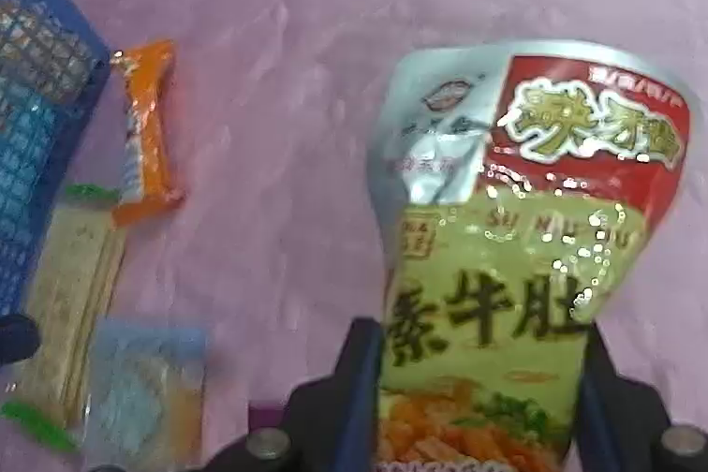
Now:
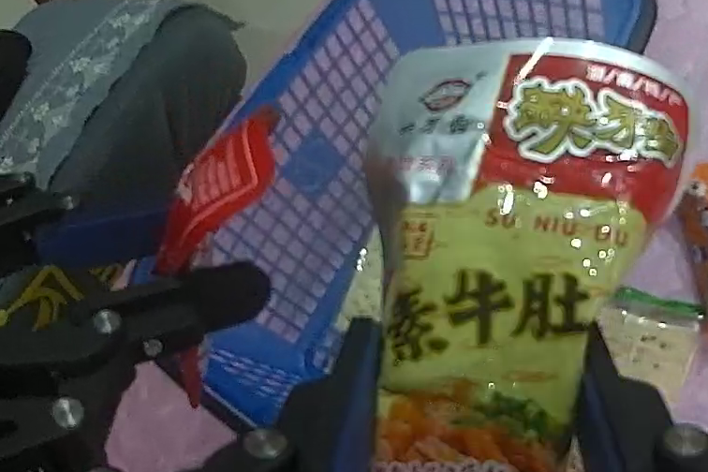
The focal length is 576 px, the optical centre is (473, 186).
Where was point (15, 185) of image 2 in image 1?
moved
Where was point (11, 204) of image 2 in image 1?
moved
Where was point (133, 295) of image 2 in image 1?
moved
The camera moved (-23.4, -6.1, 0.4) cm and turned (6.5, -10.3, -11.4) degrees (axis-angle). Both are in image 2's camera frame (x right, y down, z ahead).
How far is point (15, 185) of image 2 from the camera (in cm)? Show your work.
Match in image 1: it moved, so can't triangulate
Estimated depth ~ 13.7 cm
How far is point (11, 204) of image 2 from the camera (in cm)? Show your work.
Match in image 1: it moved, so can't triangulate
Estimated depth ~ 13.1 cm
